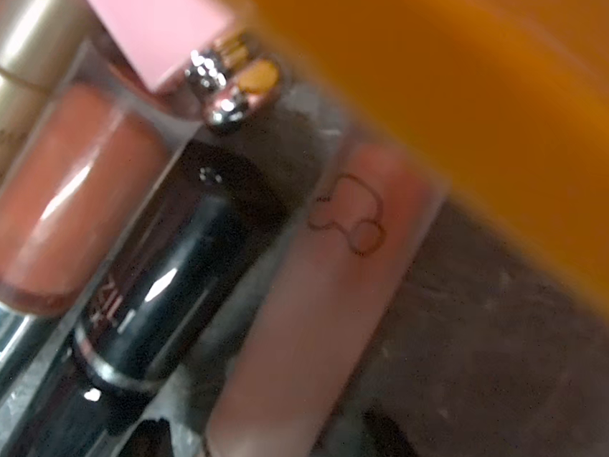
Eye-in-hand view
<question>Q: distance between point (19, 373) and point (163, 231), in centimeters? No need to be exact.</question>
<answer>4 centimeters</answer>
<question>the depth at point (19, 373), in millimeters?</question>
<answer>92 millimeters</answer>
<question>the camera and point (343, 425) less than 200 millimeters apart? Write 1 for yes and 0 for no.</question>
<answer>1</answer>
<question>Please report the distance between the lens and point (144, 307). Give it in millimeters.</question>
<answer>80 millimeters</answer>
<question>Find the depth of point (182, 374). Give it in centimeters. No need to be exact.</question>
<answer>10 centimeters</answer>
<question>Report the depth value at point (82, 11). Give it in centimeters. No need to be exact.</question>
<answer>7 centimeters</answer>
